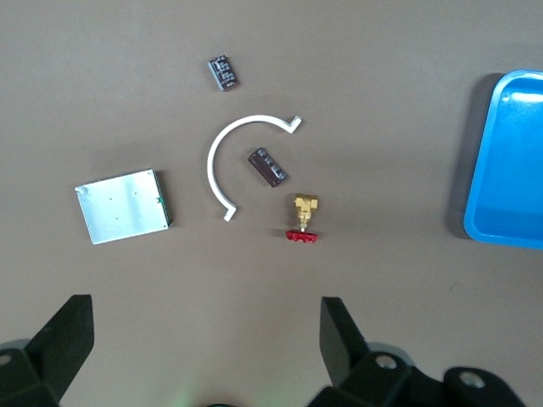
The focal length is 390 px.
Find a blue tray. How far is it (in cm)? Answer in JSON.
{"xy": [505, 212], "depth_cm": 61.7}
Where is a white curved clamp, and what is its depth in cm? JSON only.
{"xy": [258, 118], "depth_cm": 60.0}
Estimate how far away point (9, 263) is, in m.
0.679
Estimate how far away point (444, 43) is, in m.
0.580
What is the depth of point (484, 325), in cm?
65.6
